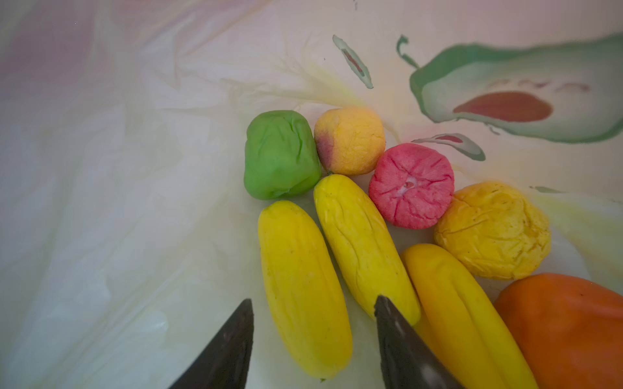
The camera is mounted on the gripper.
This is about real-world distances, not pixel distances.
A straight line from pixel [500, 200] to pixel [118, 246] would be 0.31 m long.
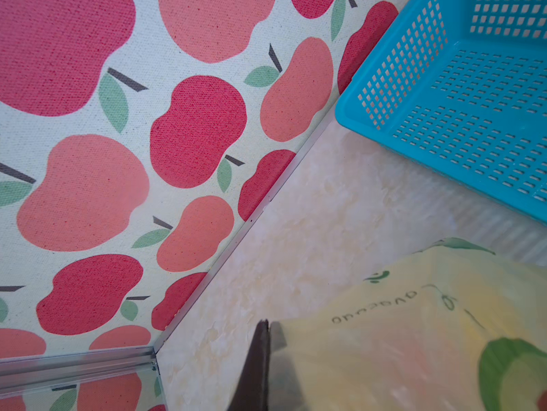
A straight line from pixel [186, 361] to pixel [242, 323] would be 0.16 m long.
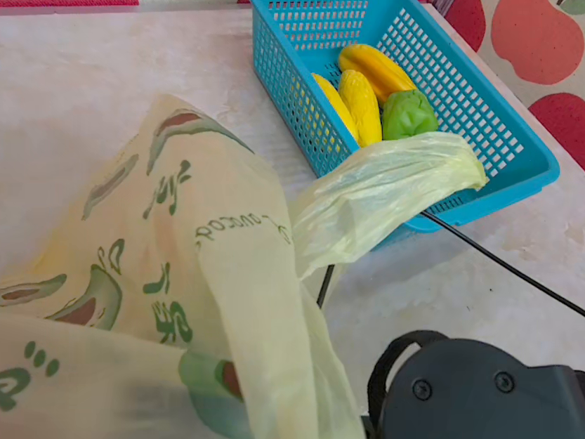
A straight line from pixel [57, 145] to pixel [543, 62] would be 0.77 m long.
